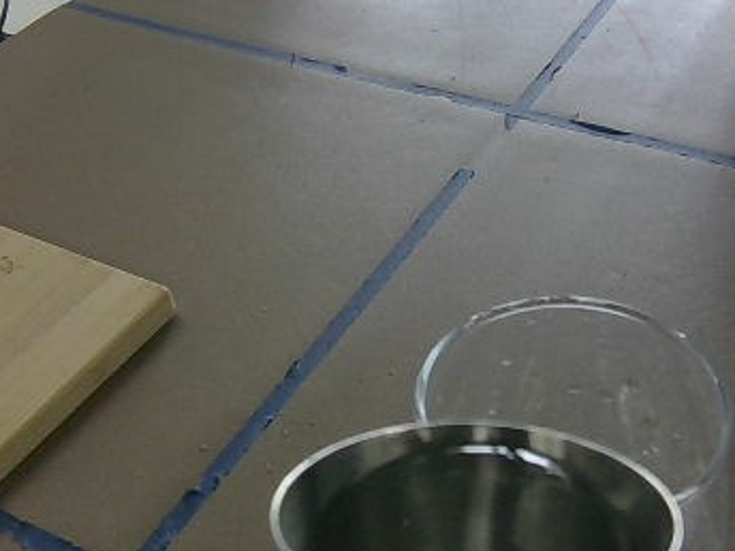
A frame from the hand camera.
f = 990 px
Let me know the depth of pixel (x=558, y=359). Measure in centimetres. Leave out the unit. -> 22.3
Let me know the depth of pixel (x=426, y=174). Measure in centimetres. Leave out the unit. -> 60.1
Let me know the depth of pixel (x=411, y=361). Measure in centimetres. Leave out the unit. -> 48.3
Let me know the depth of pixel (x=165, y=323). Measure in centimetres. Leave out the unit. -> 51.7
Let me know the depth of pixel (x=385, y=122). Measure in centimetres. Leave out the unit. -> 64.8
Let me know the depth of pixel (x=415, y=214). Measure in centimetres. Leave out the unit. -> 57.2
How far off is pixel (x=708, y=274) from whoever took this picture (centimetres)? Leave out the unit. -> 51.4
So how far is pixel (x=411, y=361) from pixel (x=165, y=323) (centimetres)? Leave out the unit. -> 13.1
